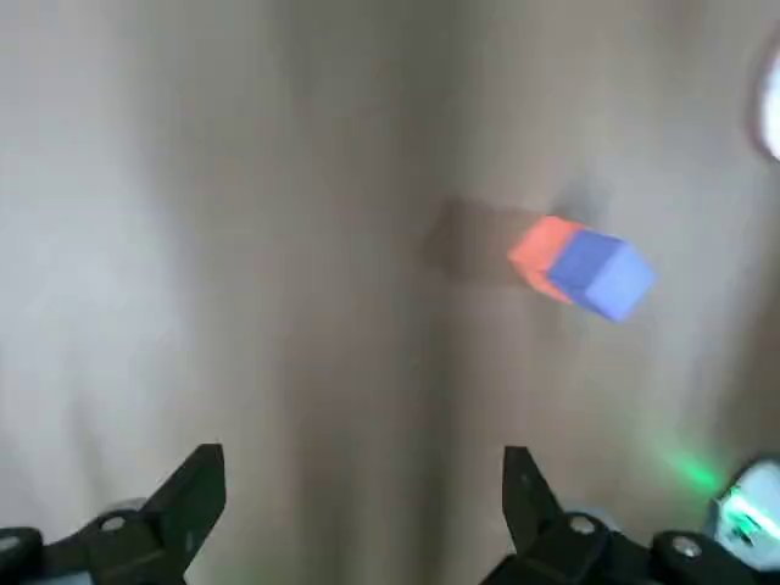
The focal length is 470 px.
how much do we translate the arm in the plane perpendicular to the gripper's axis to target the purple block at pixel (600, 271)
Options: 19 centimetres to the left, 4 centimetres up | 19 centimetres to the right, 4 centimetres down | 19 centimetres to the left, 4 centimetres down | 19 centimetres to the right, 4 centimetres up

19 centimetres to the right, 4 centimetres up

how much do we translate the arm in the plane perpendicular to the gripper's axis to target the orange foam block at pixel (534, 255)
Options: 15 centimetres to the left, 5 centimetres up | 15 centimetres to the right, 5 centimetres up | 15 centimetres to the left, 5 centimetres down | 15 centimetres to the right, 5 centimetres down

15 centimetres to the right, 5 centimetres up

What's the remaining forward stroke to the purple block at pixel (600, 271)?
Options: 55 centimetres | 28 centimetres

28 centimetres

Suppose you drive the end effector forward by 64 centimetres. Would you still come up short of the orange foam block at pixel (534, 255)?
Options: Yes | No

No

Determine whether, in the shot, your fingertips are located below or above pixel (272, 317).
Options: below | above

below

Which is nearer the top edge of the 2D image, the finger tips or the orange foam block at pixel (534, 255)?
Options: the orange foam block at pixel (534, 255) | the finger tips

the orange foam block at pixel (534, 255)

